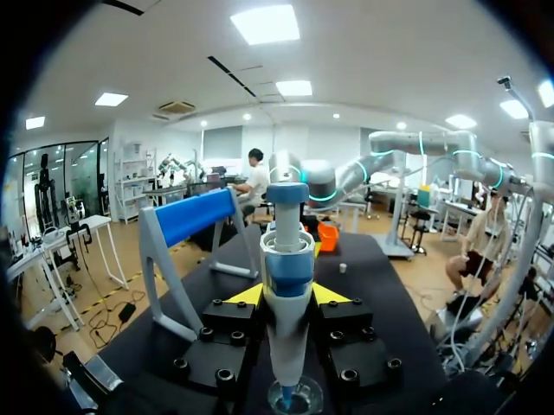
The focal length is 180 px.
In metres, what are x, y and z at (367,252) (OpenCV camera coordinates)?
(0.349, 0.158, 0.719)

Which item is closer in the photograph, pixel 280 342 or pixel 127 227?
pixel 280 342

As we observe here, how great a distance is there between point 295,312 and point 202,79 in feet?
10.985

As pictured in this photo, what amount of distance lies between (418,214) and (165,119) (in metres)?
5.875

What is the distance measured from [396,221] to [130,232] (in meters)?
4.662

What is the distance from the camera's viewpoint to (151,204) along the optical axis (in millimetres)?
4053

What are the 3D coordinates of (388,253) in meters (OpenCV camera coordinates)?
(1.346, 0.497, 2.111)

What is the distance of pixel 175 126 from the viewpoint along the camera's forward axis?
440.2 centimetres

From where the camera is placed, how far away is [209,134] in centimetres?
577.4

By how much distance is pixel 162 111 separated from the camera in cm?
311.0

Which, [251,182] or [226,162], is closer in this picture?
[251,182]

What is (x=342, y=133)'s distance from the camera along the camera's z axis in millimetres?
4932

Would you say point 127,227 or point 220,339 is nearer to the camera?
point 220,339

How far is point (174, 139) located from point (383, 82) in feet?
18.794

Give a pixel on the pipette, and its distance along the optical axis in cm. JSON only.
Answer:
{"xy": [287, 260], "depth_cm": 8.5}

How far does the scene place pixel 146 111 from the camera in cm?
280.3

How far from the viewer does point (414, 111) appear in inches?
110.00

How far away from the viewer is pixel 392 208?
4.755 m
